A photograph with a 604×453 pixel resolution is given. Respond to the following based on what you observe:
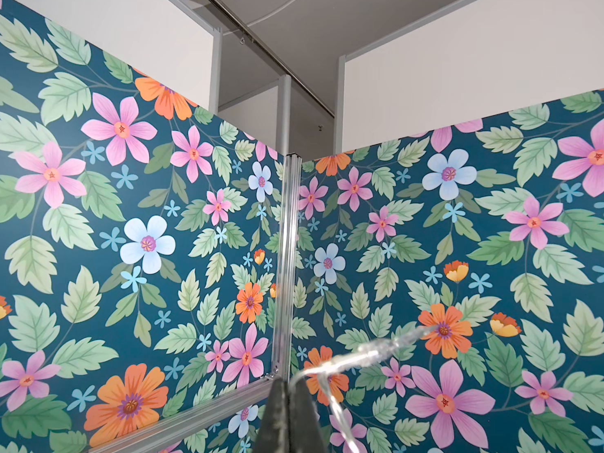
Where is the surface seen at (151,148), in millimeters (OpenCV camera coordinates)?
(-248, -119, 448)

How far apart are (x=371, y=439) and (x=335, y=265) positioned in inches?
13.43

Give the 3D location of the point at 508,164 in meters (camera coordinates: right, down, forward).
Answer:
(0.344, -0.095, 0.471)

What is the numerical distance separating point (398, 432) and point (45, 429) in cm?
56.4

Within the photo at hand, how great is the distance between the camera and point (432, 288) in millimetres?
516

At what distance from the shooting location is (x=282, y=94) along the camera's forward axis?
2.738 feet

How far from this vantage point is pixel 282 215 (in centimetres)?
70.9

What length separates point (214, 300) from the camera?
539 mm

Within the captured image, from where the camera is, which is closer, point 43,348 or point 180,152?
point 43,348

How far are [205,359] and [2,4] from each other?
1.798 feet

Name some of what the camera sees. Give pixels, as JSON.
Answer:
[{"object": "string light", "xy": [340, 362]}]

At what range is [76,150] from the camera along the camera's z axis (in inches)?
14.49

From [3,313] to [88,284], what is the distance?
8.5cm

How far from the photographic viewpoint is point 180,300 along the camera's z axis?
48.3 centimetres

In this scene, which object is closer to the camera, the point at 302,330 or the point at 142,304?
the point at 142,304

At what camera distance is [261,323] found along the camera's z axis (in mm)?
644

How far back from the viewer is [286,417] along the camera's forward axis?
0.072 m

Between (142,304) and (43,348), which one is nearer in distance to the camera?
(43,348)
